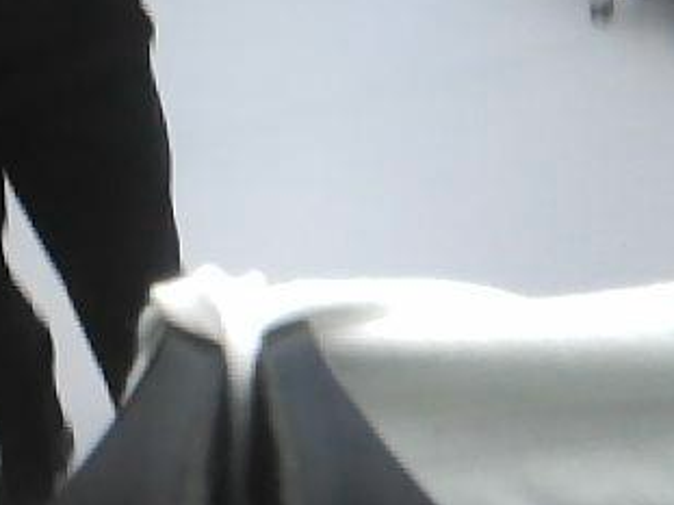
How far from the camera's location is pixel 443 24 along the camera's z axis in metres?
2.94

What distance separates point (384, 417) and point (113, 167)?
3.080ft

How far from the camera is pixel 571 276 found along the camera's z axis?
204.2cm

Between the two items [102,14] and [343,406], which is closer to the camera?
[343,406]

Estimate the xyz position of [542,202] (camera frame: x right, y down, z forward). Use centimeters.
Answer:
(41.6, -10.5, 223.8)

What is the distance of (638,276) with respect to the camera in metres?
2.04

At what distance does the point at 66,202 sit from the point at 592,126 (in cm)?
168.7

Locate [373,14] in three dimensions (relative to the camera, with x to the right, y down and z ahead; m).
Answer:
(0.108, -0.674, 2.998)

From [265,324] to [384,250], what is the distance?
6.526 ft

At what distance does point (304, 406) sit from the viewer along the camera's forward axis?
0.317 feet

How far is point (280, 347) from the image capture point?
0.352 feet

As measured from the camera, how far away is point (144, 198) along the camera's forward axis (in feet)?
3.58

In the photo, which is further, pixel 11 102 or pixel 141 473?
pixel 11 102

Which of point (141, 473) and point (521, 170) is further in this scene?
point (521, 170)

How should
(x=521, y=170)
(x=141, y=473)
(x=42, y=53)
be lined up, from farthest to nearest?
(x=521, y=170) > (x=42, y=53) > (x=141, y=473)

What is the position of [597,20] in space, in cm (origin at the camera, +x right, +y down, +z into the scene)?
(70.6, -63.4, 294.6)

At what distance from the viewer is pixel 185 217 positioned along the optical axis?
2.19m

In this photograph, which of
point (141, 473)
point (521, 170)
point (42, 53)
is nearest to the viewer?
point (141, 473)

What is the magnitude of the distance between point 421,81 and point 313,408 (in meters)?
2.62

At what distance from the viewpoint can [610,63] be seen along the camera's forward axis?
274.0 centimetres

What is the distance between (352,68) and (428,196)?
61.0 cm

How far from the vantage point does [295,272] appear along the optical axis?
2046 mm

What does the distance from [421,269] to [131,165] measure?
1.07 m
